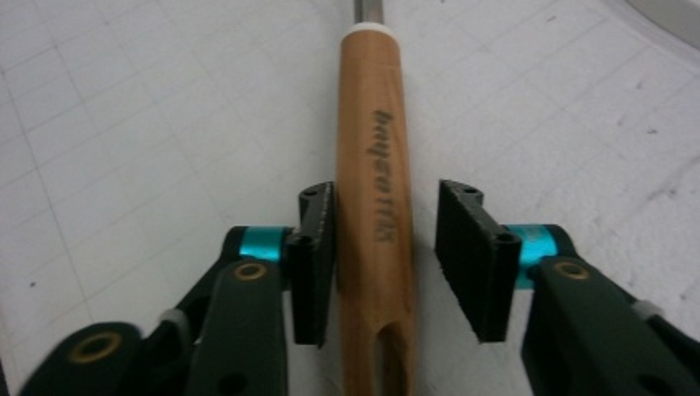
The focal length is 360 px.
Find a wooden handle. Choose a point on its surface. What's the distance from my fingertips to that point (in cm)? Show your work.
Where the fingertips would meet: pixel (377, 218), depth ≈ 11.2 cm
Wooden handle: pixel (375, 231), depth ≈ 8.6 cm
Ahead = object depth - fingertip depth = 8.6 - 11.2 = -2.6 cm
Right of the fingertips ≈ -0.3 cm
Down from the fingertips ≈ 0.2 cm
Distance = √(ahead² + right² + down²) = √((-2.6)² + (-0.3)² + 0.2²) = 2.6 cm
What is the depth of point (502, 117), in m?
0.125
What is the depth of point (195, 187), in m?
0.122
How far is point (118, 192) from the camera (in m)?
0.123
